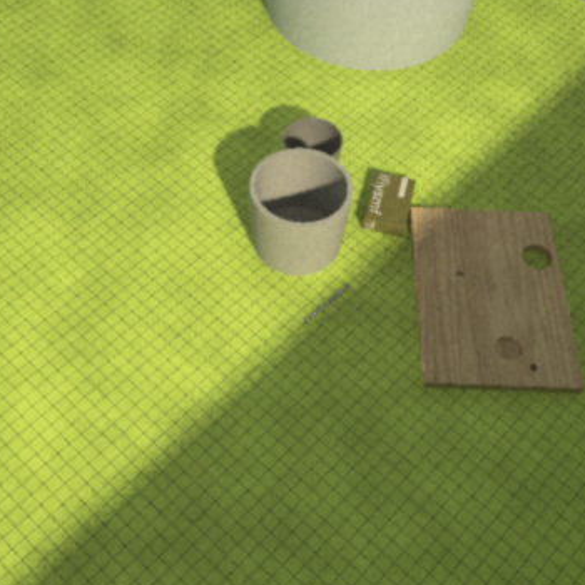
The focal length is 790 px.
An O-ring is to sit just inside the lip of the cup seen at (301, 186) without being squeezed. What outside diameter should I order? approximately 7.7 cm
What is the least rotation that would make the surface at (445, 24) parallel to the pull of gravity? approximately 3 deg
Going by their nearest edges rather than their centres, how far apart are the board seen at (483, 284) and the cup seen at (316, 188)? approximately 6.3 cm
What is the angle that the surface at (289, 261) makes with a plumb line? approximately 3 deg
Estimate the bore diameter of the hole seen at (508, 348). approximately 2.3 cm
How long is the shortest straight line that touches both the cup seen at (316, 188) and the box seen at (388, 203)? approximately 2.0 cm
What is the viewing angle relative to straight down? approximately 34 deg
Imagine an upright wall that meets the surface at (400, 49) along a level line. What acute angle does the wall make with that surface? approximately 3 deg
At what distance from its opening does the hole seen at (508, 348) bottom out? approximately 0.7 cm
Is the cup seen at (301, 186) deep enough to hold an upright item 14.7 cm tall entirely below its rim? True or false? false
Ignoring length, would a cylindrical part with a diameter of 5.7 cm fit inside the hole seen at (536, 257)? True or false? false
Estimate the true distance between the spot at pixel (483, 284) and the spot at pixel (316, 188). approximately 17.0 cm
